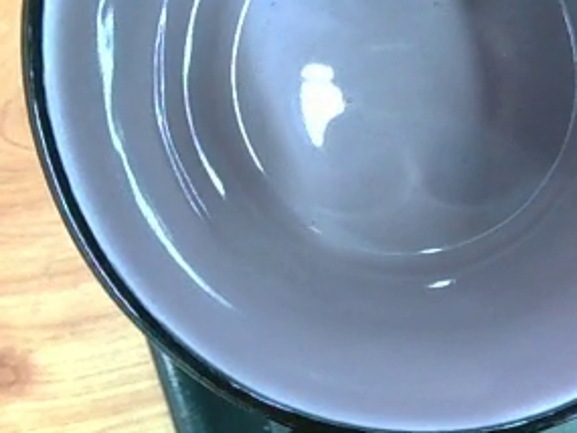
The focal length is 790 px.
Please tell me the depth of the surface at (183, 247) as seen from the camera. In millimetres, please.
110 mm
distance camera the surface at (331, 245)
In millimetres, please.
136 mm
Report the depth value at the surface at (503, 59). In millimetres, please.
134 mm
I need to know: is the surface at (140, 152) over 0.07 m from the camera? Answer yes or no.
yes
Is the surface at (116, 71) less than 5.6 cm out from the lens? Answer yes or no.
no
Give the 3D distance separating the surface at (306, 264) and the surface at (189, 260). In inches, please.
1.0 in
